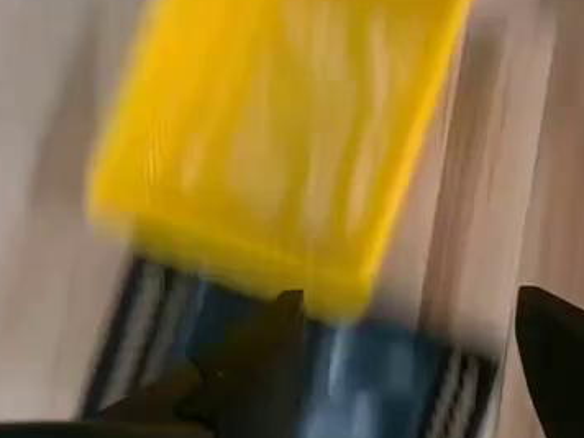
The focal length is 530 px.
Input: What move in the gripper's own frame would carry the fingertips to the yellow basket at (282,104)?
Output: Left by 5.2 centimetres / up by 1.6 centimetres / forward by 17.4 centimetres.
